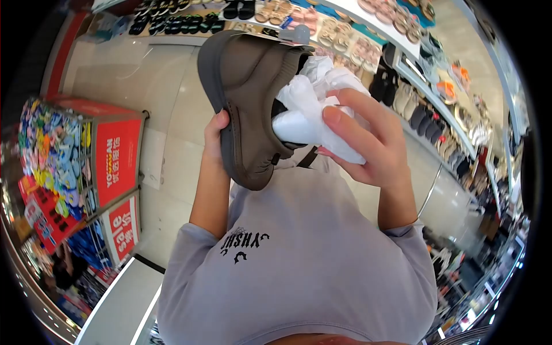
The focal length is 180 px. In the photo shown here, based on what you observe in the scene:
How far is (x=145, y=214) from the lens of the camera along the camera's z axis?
167.6 centimetres

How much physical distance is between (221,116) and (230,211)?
0.28 metres

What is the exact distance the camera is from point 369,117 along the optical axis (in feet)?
0.41

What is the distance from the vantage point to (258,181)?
304 millimetres

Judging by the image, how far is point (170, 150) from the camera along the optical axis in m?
1.49

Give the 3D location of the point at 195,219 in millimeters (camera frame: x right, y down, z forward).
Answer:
(-144, 88, 334)

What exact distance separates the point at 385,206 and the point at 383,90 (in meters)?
1.03

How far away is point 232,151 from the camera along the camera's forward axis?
0.26 metres

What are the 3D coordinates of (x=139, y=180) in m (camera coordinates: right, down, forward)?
(-1.309, 0.041, 1.489)

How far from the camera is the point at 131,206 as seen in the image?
4.641 feet

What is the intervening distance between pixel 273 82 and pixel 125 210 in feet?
6.08

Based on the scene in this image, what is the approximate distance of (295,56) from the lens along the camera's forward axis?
12.4 cm

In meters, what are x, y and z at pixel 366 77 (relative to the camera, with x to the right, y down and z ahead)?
(0.662, -0.650, 0.892)

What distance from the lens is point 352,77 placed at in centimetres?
12.7

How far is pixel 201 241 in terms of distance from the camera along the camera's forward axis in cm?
30.6
